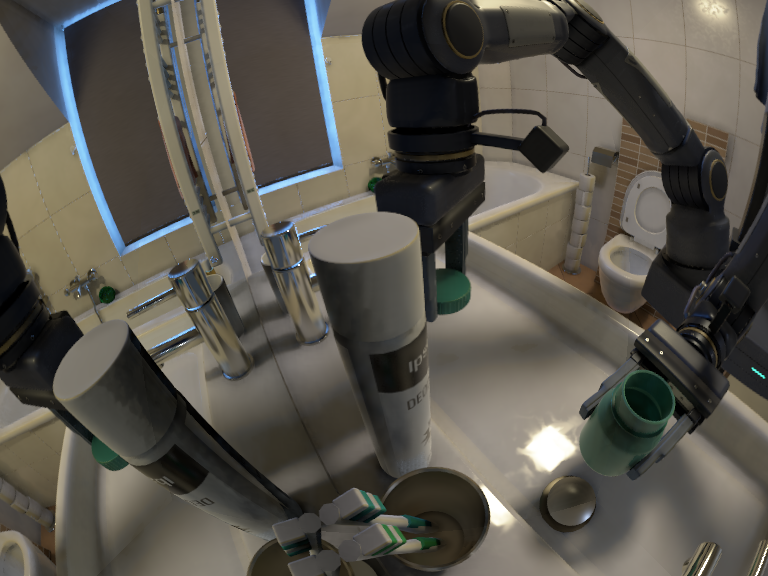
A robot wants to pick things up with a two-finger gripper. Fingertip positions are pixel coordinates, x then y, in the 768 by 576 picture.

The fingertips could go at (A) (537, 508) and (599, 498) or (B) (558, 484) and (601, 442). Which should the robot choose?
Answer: A

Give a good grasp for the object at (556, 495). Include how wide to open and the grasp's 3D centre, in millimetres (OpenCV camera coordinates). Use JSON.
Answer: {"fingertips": [[551, 477], [588, 528]], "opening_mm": 82, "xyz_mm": [211, 243, 252]}

